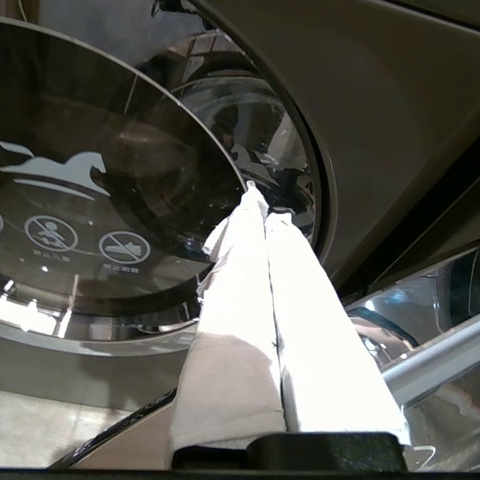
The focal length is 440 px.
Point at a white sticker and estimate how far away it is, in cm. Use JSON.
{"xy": [123, 245], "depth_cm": 46.1}
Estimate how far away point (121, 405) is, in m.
0.883
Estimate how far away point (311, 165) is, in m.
0.364
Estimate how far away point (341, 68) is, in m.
0.288
